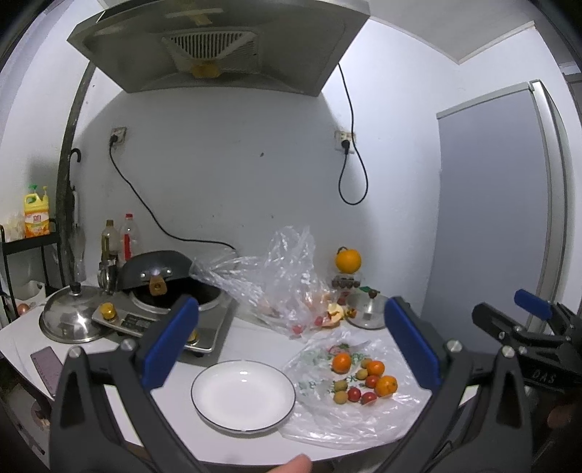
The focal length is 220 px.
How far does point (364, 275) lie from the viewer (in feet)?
3.049

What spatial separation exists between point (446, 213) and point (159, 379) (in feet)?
2.988

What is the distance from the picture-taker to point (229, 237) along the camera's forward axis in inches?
32.68

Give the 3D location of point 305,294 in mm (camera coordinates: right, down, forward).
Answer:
(44, 163, 600)

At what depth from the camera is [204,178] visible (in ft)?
2.595

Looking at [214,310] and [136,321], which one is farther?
[214,310]

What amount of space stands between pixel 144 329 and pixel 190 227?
49.7 cm

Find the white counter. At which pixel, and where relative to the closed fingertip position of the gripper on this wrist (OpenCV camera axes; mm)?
(251, 338), offset (-98, 234, 397)

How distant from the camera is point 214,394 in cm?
30.5

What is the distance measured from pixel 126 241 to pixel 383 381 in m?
0.885

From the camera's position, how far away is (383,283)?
0.949 metres

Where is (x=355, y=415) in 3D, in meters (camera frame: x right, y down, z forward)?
(0.115, 0.311, 0.278)

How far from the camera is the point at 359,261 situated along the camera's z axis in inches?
30.70

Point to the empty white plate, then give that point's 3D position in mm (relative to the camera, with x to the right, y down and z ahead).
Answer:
(243, 393), at (-84, 286, 323)

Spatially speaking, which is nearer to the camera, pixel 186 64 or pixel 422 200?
pixel 186 64

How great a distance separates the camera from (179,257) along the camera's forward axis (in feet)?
2.029

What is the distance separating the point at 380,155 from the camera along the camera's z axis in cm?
88.2

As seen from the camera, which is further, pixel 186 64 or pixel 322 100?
pixel 322 100

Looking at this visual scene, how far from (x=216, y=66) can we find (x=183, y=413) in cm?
94.4
